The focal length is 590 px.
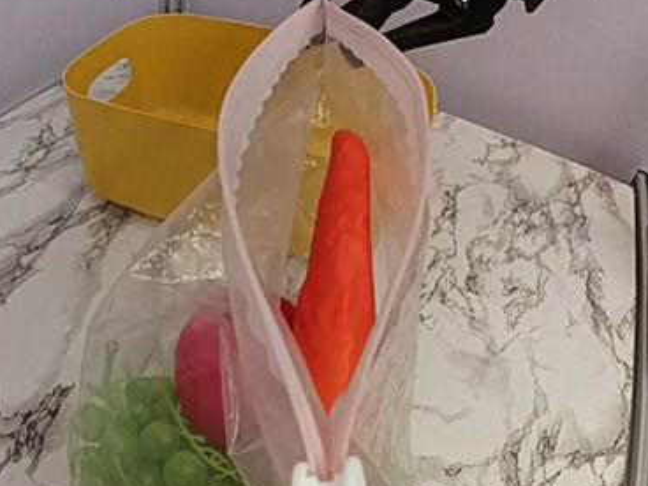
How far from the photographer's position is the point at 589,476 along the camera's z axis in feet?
1.232

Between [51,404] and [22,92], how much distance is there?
45.5 cm

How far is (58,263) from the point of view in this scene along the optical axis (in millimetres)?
458

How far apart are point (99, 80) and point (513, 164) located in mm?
474

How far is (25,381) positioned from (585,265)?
0.512 m

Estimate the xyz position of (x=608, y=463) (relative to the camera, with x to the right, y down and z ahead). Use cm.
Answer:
(20.9, 16.4, 38.4)

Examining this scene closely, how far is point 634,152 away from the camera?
0.719 metres

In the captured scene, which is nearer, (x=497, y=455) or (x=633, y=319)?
(x=497, y=455)

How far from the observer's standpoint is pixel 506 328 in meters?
0.478

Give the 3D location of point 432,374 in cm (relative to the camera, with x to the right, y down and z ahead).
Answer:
(8.1, 9.8, 43.2)

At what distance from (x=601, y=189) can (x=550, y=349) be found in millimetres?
304

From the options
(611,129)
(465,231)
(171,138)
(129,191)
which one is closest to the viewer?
(171,138)

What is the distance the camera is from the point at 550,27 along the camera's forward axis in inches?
26.76

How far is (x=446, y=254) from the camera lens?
538 millimetres

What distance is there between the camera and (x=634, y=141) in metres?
0.712

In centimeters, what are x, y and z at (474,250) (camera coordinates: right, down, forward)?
(14.2, 0.8, 54.9)

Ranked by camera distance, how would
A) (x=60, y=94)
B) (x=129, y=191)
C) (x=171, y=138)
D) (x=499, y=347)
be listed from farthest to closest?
(x=60, y=94), (x=129, y=191), (x=499, y=347), (x=171, y=138)

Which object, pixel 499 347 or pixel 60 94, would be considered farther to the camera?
pixel 60 94

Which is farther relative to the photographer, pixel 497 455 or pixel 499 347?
pixel 499 347

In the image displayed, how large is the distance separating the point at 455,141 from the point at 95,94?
0.415 metres

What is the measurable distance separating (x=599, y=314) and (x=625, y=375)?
7.3 centimetres

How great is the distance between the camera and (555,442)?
395mm

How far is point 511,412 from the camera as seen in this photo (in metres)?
0.414
